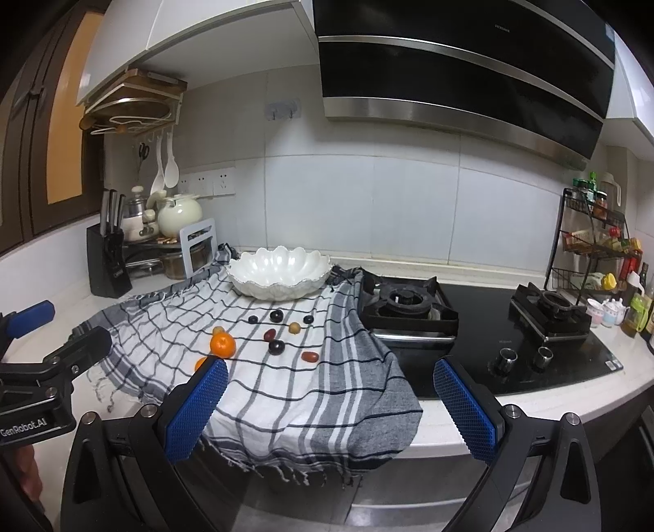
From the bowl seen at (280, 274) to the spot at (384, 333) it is 0.39 metres.
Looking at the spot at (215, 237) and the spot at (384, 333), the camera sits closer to the spot at (384, 333).
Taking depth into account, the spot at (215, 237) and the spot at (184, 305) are 0.32 metres apart.
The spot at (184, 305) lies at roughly 0.56 metres from the camera.
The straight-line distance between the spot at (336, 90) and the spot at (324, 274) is 0.46 metres.
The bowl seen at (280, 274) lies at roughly 0.73 metres from the camera.
